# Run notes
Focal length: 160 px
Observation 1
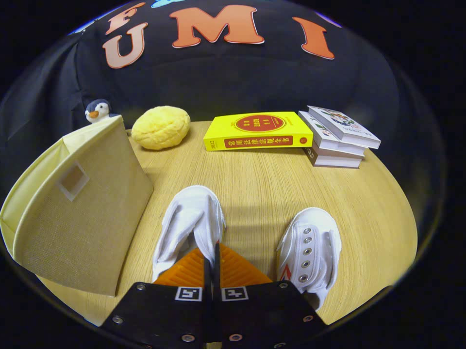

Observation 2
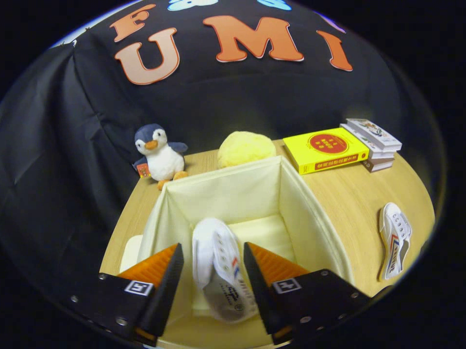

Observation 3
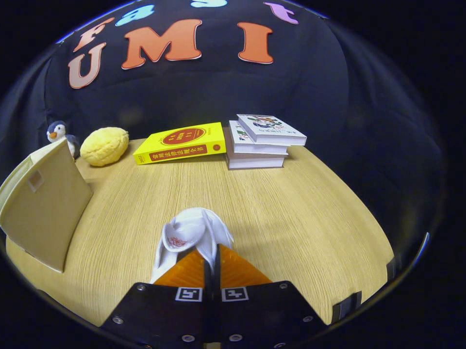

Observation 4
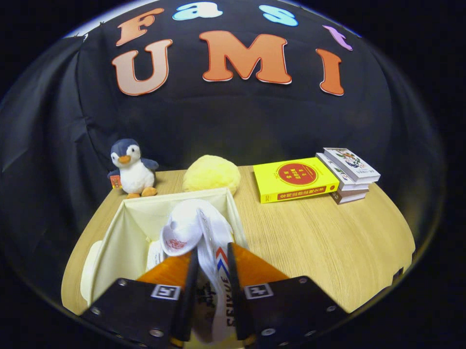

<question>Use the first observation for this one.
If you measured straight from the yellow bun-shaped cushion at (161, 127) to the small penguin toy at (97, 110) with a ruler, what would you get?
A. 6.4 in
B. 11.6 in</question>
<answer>B</answer>
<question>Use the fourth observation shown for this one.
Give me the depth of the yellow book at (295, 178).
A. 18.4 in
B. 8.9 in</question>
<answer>A</answer>
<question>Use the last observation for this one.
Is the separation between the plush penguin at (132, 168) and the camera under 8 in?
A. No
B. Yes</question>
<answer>A</answer>
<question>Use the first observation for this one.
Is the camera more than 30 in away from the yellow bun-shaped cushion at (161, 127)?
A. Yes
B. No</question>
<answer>B</answer>
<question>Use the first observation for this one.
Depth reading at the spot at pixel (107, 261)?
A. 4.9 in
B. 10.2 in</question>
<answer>A</answer>
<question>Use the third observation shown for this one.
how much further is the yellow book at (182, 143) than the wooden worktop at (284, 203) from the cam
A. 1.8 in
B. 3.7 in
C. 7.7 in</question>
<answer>B</answer>
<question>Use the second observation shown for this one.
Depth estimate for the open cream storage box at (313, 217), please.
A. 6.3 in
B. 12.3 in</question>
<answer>A</answer>
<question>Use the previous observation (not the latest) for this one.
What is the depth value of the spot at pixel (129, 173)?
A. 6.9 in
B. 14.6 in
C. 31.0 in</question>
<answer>B</answer>
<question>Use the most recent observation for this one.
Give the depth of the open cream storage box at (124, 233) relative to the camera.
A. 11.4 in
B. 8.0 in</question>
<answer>B</answer>
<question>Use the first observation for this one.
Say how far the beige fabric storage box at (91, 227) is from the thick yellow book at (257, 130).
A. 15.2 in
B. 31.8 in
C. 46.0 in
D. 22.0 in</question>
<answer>A</answer>
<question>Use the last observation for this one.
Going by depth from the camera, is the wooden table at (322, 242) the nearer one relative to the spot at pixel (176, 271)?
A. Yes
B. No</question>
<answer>B</answer>
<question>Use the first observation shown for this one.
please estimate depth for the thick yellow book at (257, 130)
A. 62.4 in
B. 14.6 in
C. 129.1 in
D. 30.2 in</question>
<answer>B</answer>
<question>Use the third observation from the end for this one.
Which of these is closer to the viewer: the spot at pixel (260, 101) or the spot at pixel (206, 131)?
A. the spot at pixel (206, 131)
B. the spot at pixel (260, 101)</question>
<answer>B</answer>
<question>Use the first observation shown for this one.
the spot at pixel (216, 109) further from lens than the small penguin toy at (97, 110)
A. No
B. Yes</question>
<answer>B</answer>
